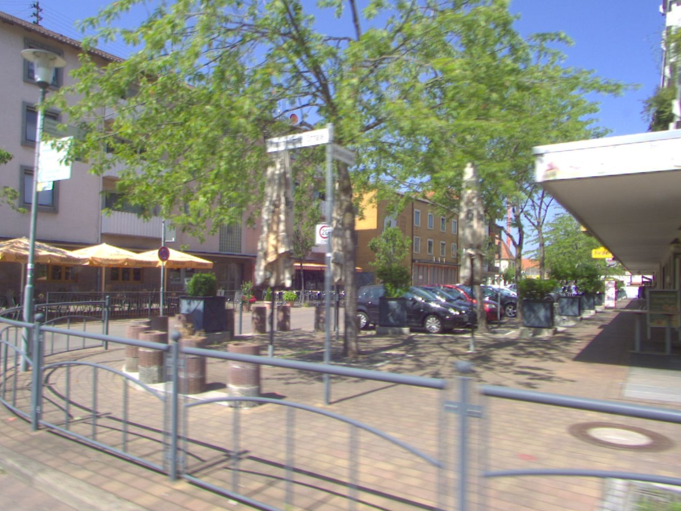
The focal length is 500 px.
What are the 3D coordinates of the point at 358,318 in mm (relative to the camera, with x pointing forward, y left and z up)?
(8919, -301, -1060)

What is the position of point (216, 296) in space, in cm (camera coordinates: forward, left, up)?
(1017, 255, -80)

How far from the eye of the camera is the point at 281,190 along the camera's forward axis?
7.67 m

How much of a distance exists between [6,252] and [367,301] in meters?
11.4

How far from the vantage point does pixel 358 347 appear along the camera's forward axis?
9.06m

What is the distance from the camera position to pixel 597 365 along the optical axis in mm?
8366

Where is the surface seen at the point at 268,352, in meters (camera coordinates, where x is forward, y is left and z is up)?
(9.16, 1.33, -1.70)

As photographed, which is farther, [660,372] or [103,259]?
[103,259]

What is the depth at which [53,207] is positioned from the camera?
2325 centimetres

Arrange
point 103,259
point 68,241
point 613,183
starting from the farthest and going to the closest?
point 68,241
point 103,259
point 613,183

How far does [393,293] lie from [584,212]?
4481 mm

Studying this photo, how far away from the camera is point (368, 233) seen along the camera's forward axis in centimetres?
4794

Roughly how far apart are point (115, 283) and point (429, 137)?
78.0 ft

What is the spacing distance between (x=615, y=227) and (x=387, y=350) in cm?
744

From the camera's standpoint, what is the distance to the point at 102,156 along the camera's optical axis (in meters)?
7.70

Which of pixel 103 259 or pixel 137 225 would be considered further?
pixel 137 225

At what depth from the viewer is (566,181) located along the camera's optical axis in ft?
23.5

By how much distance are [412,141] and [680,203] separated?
5.52 m

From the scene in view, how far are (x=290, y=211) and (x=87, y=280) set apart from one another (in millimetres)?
20732

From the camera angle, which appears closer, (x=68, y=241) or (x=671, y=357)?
(x=671, y=357)

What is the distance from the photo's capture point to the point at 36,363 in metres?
7.91

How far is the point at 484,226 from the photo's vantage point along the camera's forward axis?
954 cm

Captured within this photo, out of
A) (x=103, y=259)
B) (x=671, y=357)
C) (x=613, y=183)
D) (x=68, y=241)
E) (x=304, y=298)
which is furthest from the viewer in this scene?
(x=304, y=298)
